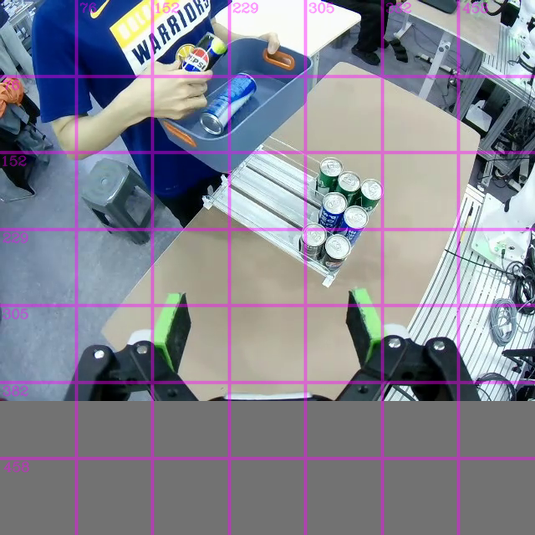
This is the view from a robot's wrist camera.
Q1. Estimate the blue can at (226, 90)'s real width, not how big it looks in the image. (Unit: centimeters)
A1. 4.6 centimetres

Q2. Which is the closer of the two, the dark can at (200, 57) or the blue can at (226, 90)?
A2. the dark can

